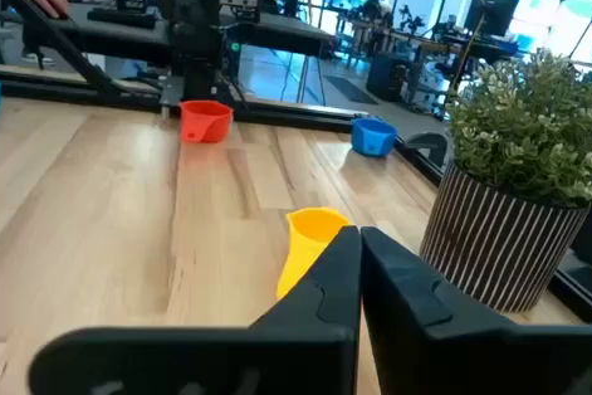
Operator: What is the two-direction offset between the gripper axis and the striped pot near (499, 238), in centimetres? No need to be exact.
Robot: right by 14 / down by 13
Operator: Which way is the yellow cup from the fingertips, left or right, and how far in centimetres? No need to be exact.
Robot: left by 2
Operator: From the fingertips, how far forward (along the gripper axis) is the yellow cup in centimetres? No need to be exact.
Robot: 28
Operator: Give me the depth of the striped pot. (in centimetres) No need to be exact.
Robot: 36
